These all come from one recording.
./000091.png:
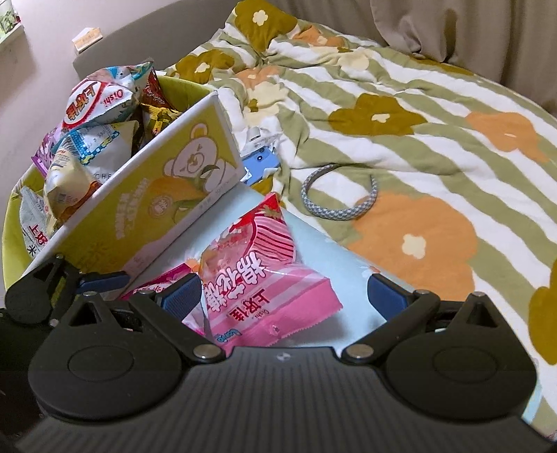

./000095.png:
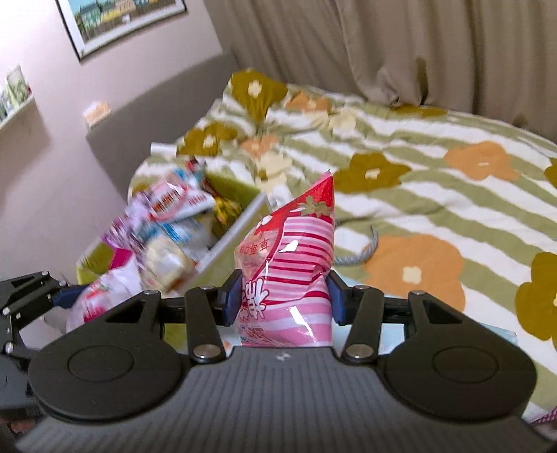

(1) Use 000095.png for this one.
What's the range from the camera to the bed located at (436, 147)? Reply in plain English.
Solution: Approximately 77.0cm.
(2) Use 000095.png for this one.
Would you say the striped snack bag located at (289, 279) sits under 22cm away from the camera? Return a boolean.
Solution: true
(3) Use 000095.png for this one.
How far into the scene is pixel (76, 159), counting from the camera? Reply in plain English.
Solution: That's 100.3cm.
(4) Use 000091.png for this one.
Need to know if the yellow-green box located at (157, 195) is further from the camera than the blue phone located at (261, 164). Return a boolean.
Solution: false
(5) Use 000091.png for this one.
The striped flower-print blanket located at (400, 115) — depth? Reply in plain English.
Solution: The camera is 59.3cm from the striped flower-print blanket located at (400, 115).
